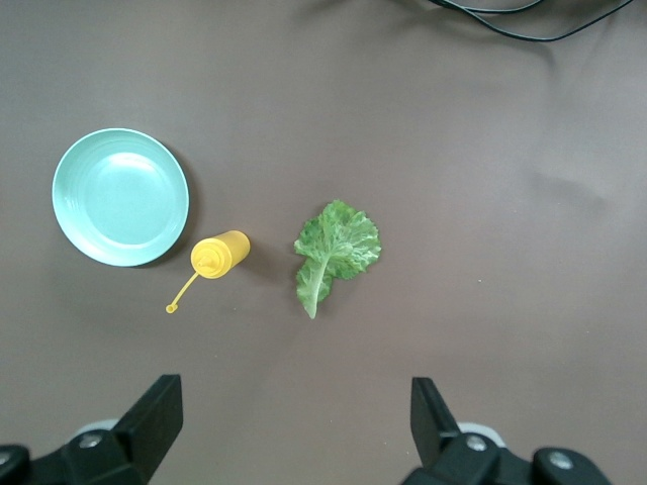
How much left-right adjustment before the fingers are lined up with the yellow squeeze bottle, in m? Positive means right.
-0.111
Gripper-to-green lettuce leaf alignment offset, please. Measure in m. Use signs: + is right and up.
[+0.032, +0.015]
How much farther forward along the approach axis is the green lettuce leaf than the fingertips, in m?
0.417
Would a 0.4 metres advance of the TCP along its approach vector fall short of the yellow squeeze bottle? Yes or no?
No
